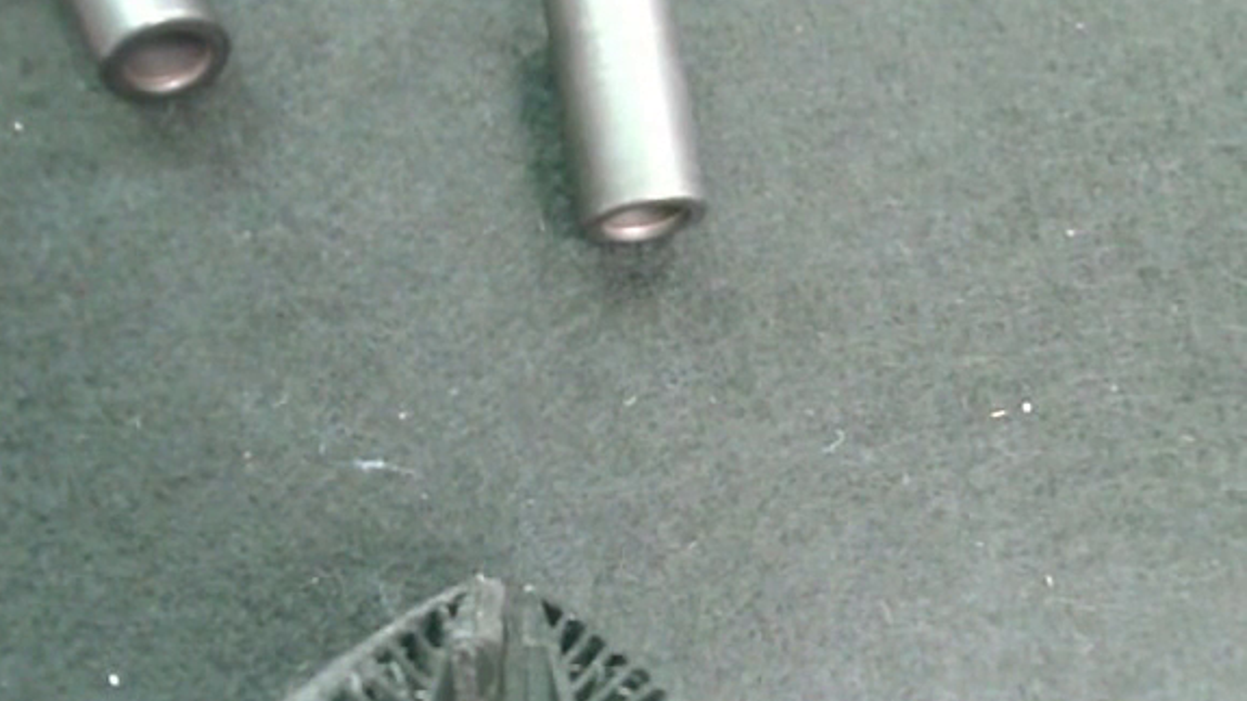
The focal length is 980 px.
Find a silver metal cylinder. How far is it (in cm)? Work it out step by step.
Position in the image: (627, 113)
Endpoints: (564, 106), (686, 85)
Apparent size = √((686 - 564)² + (106 - 85)²) = 124 px
Actual size ≈ 1.7 cm
Depth = focal length × actual size / apparent size = 980 × 1.7 / 124 = 13.4 cm
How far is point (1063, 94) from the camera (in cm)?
15.1
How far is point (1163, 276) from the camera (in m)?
0.15
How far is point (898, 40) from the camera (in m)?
0.15
